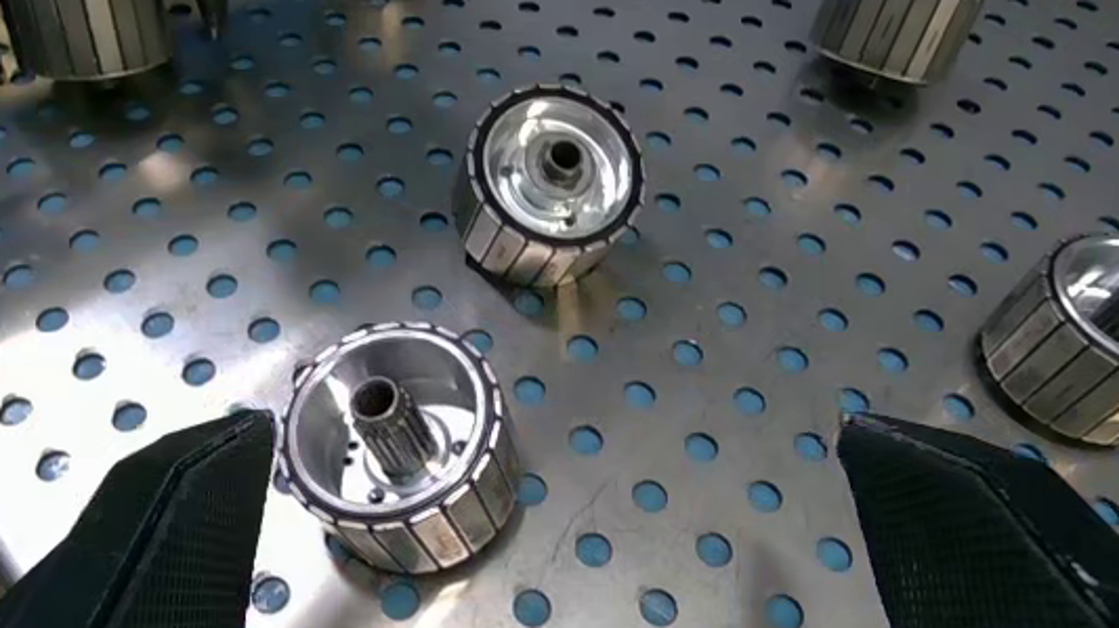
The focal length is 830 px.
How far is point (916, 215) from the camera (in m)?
0.19
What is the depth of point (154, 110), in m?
0.20
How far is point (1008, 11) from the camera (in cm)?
24.7
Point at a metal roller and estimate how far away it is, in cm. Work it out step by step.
Pixel: (1063, 345)
Opposite edges: (1061, 246), (1061, 433)
Size in pixels = 433 - 246 = 187 px
Physical size ≈ 3.7 cm
Distance = focal length * physical size / size in pixels = 830 * 3.7 / 187 = 16.4 cm
